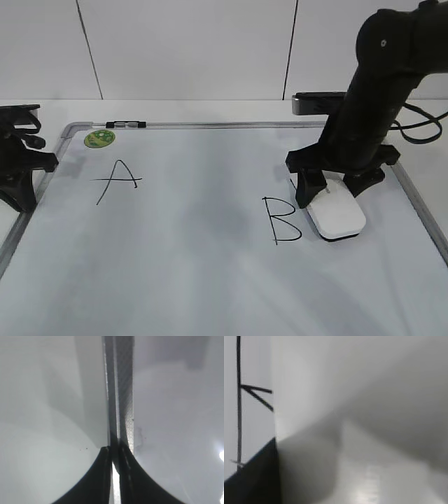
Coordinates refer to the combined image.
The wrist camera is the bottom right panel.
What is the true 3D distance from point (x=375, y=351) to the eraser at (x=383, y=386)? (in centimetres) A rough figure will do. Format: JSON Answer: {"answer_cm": 1}
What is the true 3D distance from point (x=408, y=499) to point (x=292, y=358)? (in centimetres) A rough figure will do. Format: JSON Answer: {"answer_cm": 5}
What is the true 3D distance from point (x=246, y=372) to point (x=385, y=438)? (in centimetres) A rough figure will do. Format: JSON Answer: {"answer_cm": 10}
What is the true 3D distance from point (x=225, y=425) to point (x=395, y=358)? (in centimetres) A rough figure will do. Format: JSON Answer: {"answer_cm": 12}
